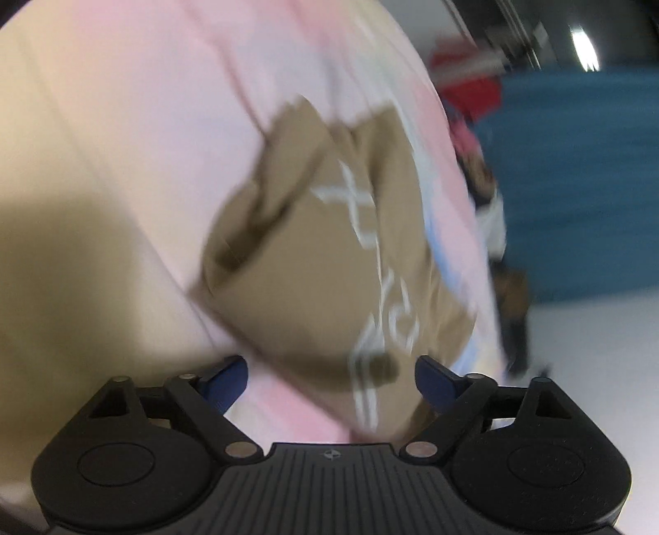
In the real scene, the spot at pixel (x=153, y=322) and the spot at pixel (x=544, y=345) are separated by 226 cm, point to point.
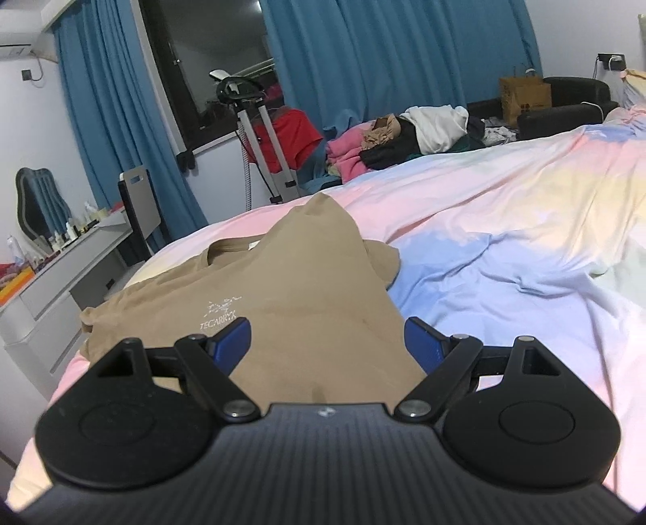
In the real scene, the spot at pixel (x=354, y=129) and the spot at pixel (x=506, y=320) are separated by 136 cm, point to point.
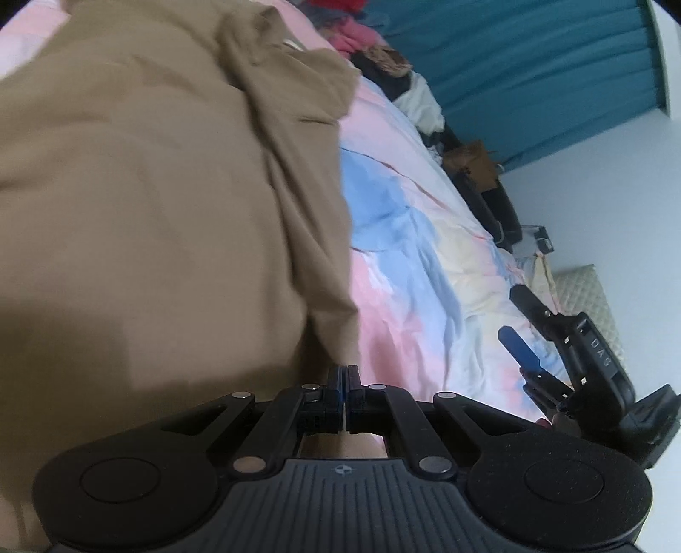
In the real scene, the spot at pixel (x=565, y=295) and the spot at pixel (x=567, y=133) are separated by 122 cm, point to point.
